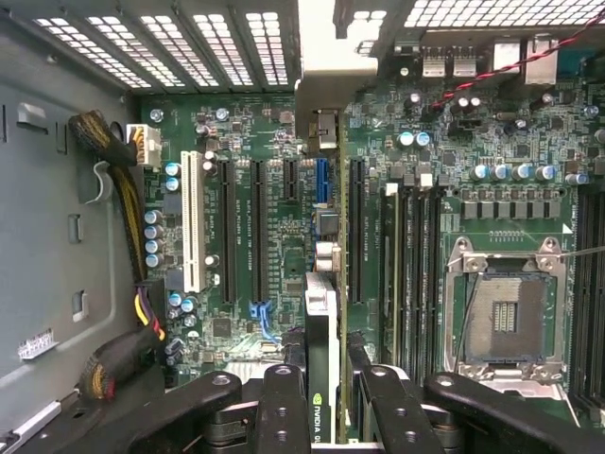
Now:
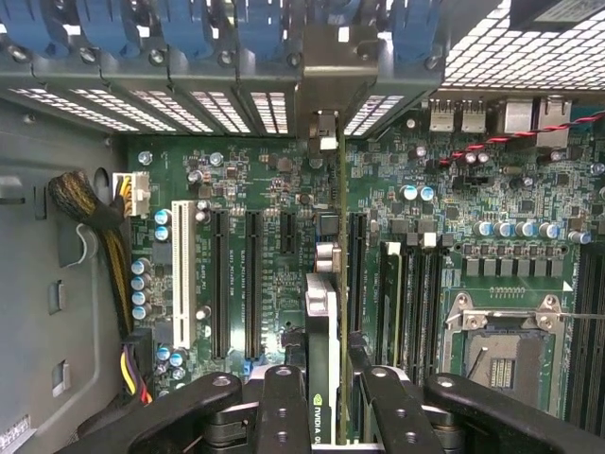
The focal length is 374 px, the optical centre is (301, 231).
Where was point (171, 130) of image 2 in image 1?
[180, 85]
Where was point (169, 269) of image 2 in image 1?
[180, 219]
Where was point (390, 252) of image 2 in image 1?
[389, 192]
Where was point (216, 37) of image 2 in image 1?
out of view
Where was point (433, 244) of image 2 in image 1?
[430, 185]
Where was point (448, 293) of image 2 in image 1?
[448, 238]
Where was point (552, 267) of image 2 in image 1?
[550, 208]
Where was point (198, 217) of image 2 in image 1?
[205, 166]
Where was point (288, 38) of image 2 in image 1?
out of view
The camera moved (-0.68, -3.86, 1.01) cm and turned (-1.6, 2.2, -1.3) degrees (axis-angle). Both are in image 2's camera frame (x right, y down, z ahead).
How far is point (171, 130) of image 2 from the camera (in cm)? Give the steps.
Same point in image 1: (180, 85)
Lens distortion: small
With the camera's turn undone = (180, 85) rotated by (1.6, -2.2, 1.3) degrees = (166, 68)
Parallax in y = 68 - 130 = -62 px
Pixels from centre = 68 - 231 = -163 px
Depth = (focal length * move down - pixels from centre * move ahead) / parallax = (374 * (-3.86) - (-163) * 1.01) / (-62) = (-1443.64 - (-164.63)) / (-62) = -1279.01 / (-62) = 20.6 cm
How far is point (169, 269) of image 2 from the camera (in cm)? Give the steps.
Same point in image 1: (180, 219)
Lens distortion: small
With the camera's turn undone = (180, 219) rotated by (1.6, -2.2, 1.3) degrees = (164, 205)
Parallax in y = 205 - 269 = -64 px
Pixels from centre = 205 - 231 = -26 px
Depth = (focal length * move down - pixels from centre * move ahead) / parallax = (374 * (-3.86) - (-26) * 1.01) / (-64) = (-1443.64 - (-26.26)) / (-64) = -1417.38 / (-64) = 22.1 cm
